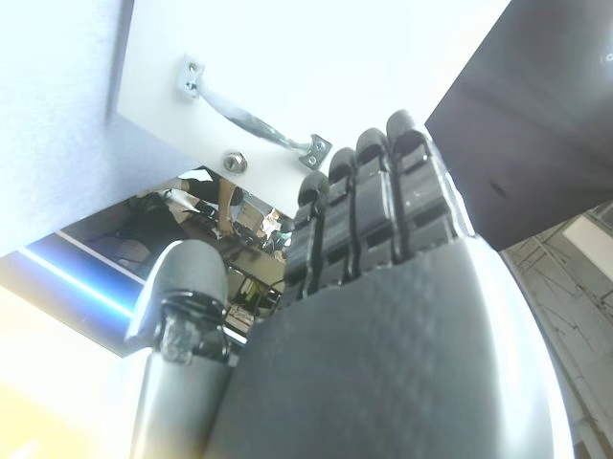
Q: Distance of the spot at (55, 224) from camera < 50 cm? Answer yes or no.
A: yes
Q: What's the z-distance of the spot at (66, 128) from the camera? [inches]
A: 11 in
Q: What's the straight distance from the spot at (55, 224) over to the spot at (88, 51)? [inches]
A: 7 in
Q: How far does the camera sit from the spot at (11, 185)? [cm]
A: 25 cm
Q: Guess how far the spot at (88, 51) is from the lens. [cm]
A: 24 cm
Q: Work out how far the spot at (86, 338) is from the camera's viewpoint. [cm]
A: 51 cm
